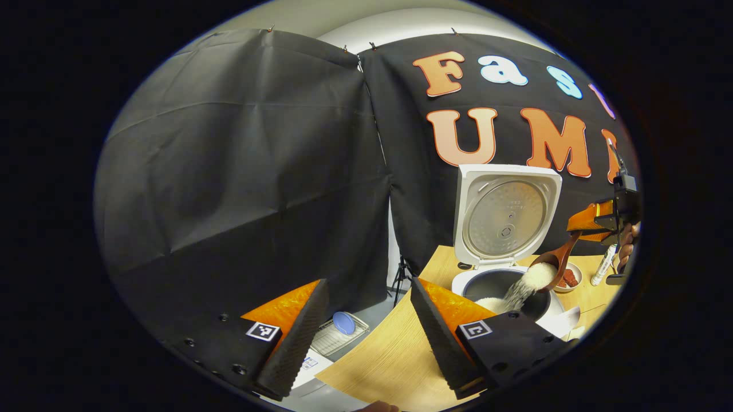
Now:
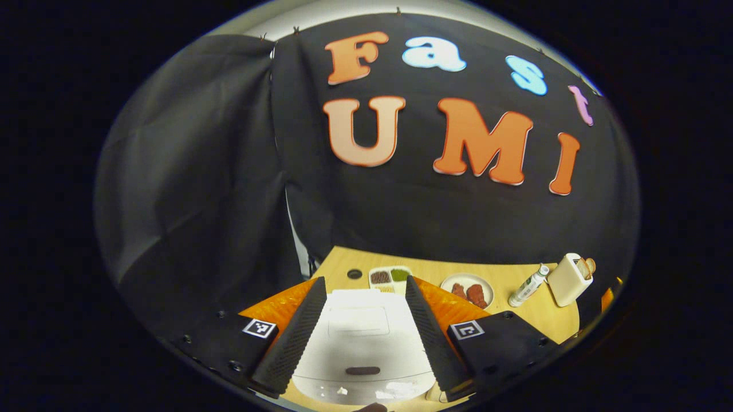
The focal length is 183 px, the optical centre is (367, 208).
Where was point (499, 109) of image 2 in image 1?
[561, 114]
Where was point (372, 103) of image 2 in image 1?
[470, 113]
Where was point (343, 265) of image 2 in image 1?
[453, 260]
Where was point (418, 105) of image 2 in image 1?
[506, 114]
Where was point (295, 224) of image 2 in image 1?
[396, 225]
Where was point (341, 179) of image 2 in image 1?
[442, 182]
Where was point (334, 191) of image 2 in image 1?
[440, 193]
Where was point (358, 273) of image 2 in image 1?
[467, 265]
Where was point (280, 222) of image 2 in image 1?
[382, 224]
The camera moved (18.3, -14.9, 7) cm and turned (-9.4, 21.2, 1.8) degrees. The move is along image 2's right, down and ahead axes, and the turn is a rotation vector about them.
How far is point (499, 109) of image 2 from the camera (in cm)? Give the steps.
In image 1: (561, 114)
Lens distortion: too large to triangulate
Estimated depth ≈ 42.0 cm
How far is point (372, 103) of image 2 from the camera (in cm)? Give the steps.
In image 1: (470, 113)
Lens distortion: too large to triangulate
Estimated depth ≈ 57.7 cm
